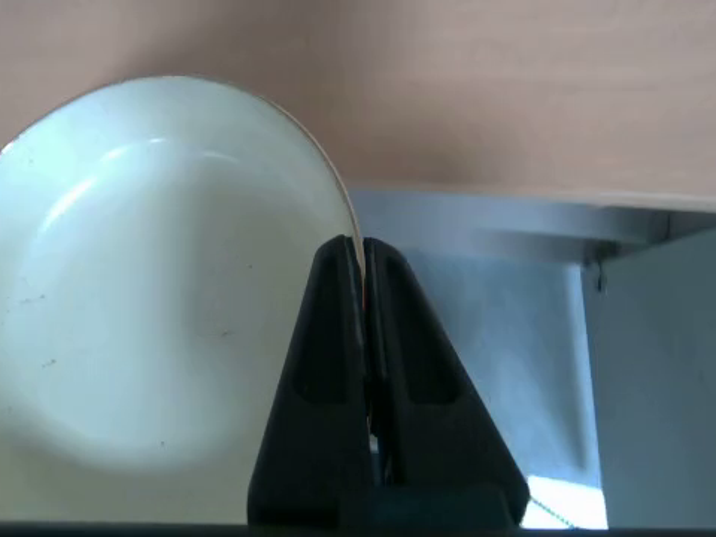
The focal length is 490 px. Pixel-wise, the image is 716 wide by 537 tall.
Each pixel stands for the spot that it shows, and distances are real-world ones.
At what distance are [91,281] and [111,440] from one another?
0.189 ft

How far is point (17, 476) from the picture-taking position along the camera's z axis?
15.3 centimetres

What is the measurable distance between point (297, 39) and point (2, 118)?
6.09 inches

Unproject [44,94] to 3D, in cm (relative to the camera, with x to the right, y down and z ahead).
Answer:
(-15.0, -8.4, 22.1)

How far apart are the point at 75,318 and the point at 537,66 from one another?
190mm

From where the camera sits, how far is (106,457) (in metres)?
0.161

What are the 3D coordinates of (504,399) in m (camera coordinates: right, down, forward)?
(0.224, 0.200, 0.764)

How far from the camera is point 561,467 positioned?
74.9cm

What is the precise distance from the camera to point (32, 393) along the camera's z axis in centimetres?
16.5

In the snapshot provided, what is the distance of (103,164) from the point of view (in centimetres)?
17.7

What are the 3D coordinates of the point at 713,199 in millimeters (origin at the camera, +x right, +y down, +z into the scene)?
(109, -21, 157)

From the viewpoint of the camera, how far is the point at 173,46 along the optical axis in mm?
209

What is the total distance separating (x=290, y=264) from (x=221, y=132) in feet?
0.169

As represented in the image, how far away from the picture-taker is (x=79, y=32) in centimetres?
22.0

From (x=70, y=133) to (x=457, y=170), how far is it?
140 millimetres

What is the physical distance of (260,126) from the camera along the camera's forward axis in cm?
15.3

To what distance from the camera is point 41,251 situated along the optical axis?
0.175 m

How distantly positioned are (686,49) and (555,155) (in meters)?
0.054
